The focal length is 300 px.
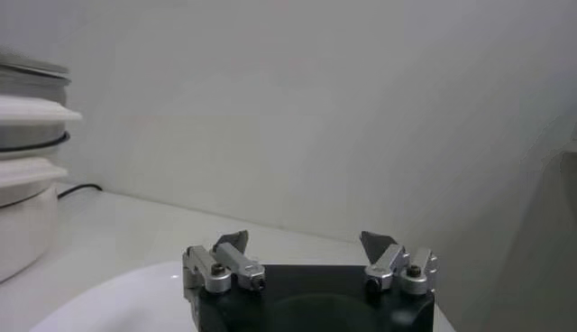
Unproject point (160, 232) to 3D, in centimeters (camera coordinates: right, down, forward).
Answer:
(-22.1, 10.9, 49.3)

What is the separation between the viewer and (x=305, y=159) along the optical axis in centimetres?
58.6

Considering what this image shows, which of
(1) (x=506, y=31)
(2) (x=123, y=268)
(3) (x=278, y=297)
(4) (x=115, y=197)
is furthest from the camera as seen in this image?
(4) (x=115, y=197)

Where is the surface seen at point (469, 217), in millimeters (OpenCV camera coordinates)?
(360, 102, 594)

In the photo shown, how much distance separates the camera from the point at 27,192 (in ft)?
1.02

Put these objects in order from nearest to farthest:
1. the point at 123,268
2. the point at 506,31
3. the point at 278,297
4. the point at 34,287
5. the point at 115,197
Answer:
1. the point at 278,297
2. the point at 34,287
3. the point at 123,268
4. the point at 506,31
5. the point at 115,197

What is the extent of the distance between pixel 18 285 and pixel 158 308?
0.15m

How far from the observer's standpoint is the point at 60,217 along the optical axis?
18.68 inches

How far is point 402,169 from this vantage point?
581 mm

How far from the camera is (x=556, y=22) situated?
51.5 cm

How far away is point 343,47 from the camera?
0.54 m

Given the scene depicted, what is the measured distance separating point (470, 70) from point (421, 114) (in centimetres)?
11.4

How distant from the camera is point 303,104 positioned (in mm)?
566

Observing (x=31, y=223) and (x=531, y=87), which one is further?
(x=531, y=87)

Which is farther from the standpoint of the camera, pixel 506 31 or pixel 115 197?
pixel 115 197

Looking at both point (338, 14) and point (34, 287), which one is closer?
point (34, 287)

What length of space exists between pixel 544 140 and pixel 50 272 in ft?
2.67

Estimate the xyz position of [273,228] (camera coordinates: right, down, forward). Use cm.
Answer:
(-3.7, 12.6, 60.5)

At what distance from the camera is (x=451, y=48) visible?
0.53 metres

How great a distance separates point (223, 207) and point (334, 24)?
415 mm

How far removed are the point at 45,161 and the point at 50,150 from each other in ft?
0.06

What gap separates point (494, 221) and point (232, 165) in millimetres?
543

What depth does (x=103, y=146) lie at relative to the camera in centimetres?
60.5
